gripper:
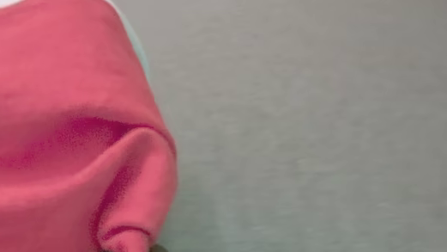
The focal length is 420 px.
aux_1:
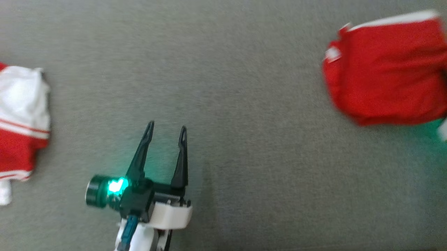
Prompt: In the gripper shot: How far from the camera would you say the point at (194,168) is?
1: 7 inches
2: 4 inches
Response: 1

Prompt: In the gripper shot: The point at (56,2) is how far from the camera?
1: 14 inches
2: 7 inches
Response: 2

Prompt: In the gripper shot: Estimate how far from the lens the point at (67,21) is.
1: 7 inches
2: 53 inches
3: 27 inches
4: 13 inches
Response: 1

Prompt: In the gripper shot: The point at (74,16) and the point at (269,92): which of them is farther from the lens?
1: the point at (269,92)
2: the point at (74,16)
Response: 1

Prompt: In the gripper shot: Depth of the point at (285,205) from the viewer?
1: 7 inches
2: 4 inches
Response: 1

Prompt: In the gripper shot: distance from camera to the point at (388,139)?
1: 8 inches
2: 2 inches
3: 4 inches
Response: 1

